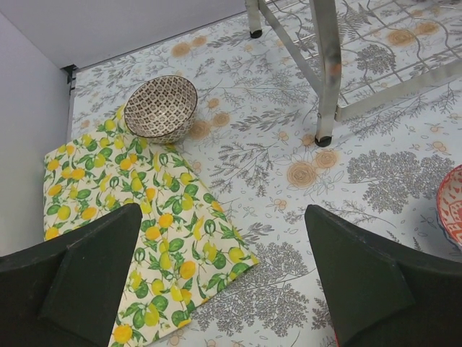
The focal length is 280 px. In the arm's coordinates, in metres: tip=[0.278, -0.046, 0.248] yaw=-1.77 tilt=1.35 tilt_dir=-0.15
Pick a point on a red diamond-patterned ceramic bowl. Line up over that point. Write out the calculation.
Red diamond-patterned ceramic bowl: pixel (450, 191)
Where the gripper would land: (262, 273)
Offset right in the picture ≈ 0.220 m
Offset up in the picture ≈ 0.078 m
Picture right, in the arm's axes = (cos(yaw), sin(yaw)) = (cos(-1.77), sin(-1.77)) = (-0.198, -0.980)
Picture up, in the arm's axes = (-sin(yaw), cos(yaw)) = (0.980, -0.198)
Move = offset right · picture right + offset up · picture up = 0.220 · (-0.198, -0.980) + 0.078 · (0.980, -0.198) = (0.033, -0.231) m
Target = tip + move = (0.278, -0.046) + (0.033, -0.231) = (0.311, -0.277) m
Length of the move = √(0.033² + (-0.231)²) = 0.233 m
Lined up already (within 0.02 m)? 0.233 ≥ 0.02, so no
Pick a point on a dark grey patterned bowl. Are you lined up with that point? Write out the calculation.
Dark grey patterned bowl: pixel (159, 110)
Where the gripper would land: (262, 273)
Offset right in the picture ≈ -0.158 m
Offset up in the picture ≈ 0.264 m
Picture right, in the arm's axes = (cos(yaw), sin(yaw)) = (cos(-1.77), sin(-1.77)) = (-0.198, -0.980)
Picture up, in the arm's axes = (-sin(yaw), cos(yaw)) = (0.980, -0.198)
Move = offset right · picture right + offset up · picture up = -0.158 · (-0.198, -0.980) + 0.264 · (0.980, -0.198) = (0.290, 0.103) m
Target = tip + move = (0.278, -0.046) + (0.290, 0.103) = (0.568, 0.057) m
Length of the move = √(0.290² + 0.103²) = 0.308 m
Lined up (within 0.02 m)? 0.308 ≥ 0.02, so no
